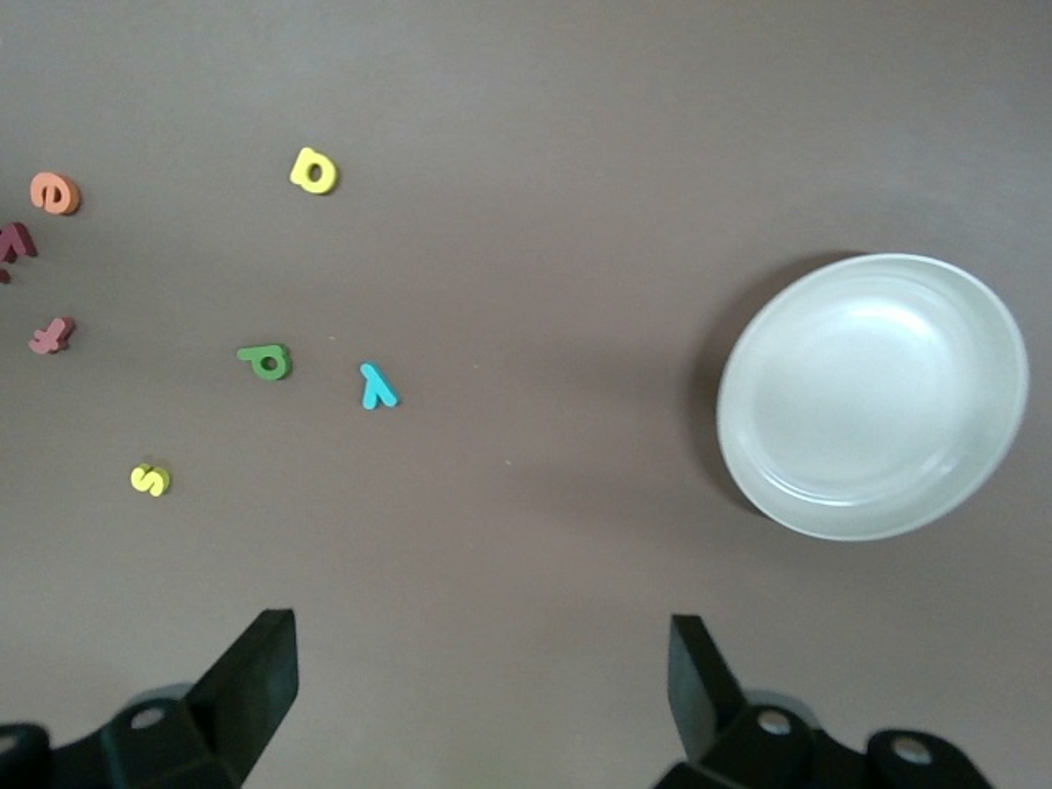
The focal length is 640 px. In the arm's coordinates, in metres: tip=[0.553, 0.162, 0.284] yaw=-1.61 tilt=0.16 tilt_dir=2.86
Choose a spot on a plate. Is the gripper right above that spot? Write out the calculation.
Plate: at (872, 403)
Where the gripper would land: (526, 370)
Gap right in the picture ≈ 0.238 m
Gap up in the picture ≈ -0.022 m
Picture right, in the arm's axes = (cos(yaw), sin(yaw)) = (cos(-1.61), sin(-1.61)) = (-0.039, -0.999)
Picture up, in the arm's axes = (-sin(yaw), cos(yaw)) = (0.999, -0.039)
Move = gap right × picture right + gap up × picture up = 0.238 × (-0.039, -0.999) + (-0.022) × (0.999, -0.039) = (-0.031, -0.237) m
New position = tip + move = (0.553, 0.162) + (-0.031, -0.237) = (0.522, -0.075) m
Distance to move = √((-0.031)² + (-0.237)²) = 0.239 m
Lined up (within 0.02 m)? 0.239 ≥ 0.02, so no
